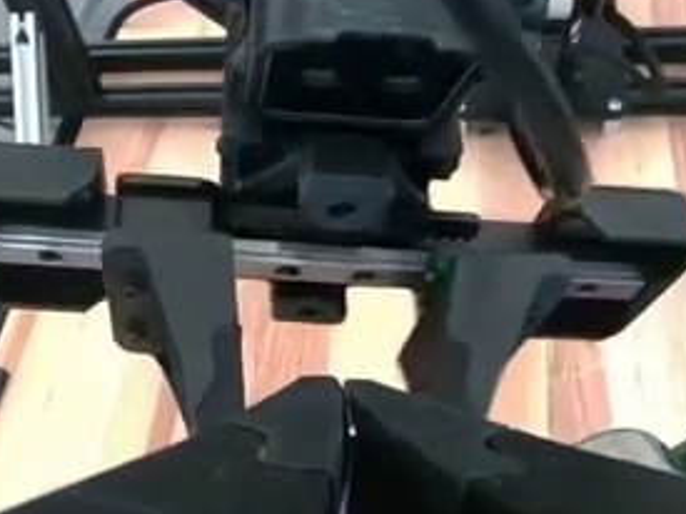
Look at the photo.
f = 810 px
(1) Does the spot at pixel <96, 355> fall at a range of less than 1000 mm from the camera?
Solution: Yes
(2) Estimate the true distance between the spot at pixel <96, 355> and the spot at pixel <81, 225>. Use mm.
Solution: That's roughly 358 mm.
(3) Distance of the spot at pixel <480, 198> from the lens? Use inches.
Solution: 22.9 in.
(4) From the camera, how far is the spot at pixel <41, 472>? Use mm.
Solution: Roughly 482 mm from the viewpoint.
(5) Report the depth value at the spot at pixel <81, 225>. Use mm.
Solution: 193 mm, roughly.
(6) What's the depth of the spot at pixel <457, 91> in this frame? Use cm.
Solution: About 18.4 cm from the camera.
